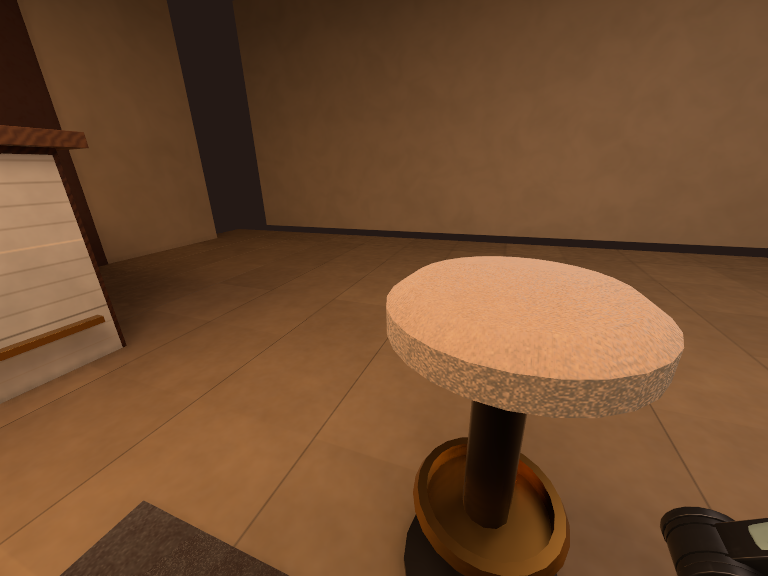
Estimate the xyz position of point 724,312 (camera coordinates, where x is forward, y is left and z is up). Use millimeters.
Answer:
(2030, -2221, -160)

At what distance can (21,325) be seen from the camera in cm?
139.3

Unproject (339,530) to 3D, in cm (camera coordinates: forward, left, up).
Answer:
(84.9, 12.1, -66.1)

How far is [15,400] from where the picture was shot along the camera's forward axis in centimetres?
137.9

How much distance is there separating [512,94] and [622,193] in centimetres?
182.4

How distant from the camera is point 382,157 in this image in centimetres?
472.6

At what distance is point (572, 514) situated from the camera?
2.866 feet

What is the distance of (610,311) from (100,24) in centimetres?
511.3

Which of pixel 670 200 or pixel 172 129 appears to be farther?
pixel 172 129

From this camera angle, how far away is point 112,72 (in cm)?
336.9

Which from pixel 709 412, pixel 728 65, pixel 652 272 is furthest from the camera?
pixel 728 65

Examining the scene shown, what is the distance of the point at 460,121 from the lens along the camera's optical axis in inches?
164.88

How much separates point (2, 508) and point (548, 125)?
5079 mm

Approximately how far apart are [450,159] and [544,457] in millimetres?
4126

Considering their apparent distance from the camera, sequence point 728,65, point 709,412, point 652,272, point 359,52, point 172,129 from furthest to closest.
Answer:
1. point 359,52
2. point 172,129
3. point 728,65
4. point 652,272
5. point 709,412

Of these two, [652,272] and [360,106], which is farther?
[360,106]

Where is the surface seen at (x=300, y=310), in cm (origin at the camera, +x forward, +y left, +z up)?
(221.2, 59.4, -16.0)

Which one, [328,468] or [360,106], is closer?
[328,468]

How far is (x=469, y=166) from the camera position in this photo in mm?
4333

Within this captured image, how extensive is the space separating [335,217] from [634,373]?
209.30 inches

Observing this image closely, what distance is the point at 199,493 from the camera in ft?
3.138

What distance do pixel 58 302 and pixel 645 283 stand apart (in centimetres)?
387.0

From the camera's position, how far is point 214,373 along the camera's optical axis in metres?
1.533
